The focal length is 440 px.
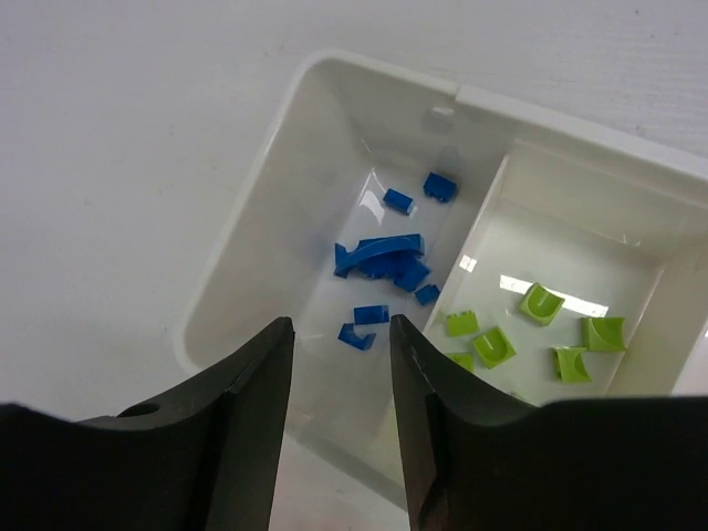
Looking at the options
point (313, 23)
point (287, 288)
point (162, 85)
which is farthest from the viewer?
point (162, 85)

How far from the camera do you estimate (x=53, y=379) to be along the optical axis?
0.305 meters

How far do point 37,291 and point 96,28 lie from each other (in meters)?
0.204

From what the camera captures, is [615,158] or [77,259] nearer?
[615,158]

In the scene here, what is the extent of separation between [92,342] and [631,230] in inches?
12.95

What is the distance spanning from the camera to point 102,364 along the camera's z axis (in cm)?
29.6

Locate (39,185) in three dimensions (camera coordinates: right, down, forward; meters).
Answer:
(-0.241, -0.063, 0.328)

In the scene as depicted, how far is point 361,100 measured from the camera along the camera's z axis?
19.2 cm

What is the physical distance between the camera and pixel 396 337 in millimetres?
121

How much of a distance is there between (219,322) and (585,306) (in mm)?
176

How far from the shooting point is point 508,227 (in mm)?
229

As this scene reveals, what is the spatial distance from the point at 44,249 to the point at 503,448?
37.1 centimetres

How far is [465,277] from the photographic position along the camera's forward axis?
232mm

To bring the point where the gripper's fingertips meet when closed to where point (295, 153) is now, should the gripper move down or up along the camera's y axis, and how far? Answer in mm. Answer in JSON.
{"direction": "up", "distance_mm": 70}

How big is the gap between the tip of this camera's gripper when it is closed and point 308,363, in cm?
11.6

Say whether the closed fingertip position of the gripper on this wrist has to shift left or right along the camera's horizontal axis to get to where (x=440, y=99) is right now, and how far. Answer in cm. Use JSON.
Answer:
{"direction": "right", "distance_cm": 3.7}

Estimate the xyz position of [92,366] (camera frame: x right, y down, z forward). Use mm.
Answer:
(-181, 67, 298)

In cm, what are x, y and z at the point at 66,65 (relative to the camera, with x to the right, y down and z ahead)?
(-22.3, -15.7, 33.3)

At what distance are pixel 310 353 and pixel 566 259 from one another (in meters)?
0.149

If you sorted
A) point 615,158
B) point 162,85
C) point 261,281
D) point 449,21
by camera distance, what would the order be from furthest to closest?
1. point 162,85
2. point 449,21
3. point 261,281
4. point 615,158

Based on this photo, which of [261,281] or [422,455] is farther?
[261,281]

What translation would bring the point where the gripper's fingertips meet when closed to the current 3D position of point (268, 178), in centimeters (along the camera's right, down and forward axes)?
(-3.1, -5.7, 3.3)

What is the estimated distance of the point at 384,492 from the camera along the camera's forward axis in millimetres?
226

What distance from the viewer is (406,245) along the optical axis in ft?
0.725

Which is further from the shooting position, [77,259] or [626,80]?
[77,259]

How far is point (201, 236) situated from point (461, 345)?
0.583ft

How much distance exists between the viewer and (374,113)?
7.77 inches
